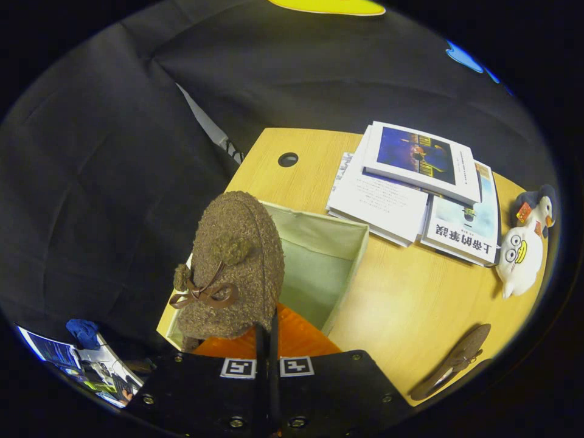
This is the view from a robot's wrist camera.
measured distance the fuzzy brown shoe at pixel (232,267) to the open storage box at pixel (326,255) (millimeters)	285
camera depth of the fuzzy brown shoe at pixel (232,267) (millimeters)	112
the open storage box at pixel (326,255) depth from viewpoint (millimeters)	374
